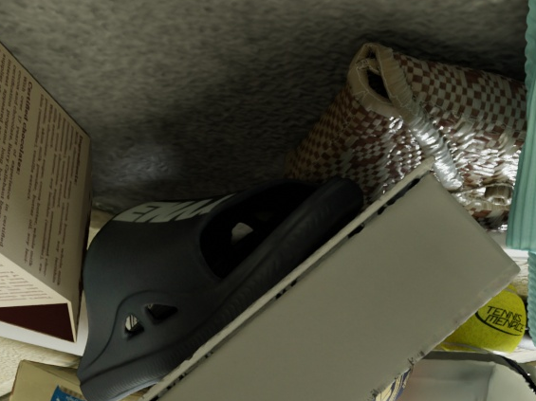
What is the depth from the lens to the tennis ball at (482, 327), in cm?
63.4
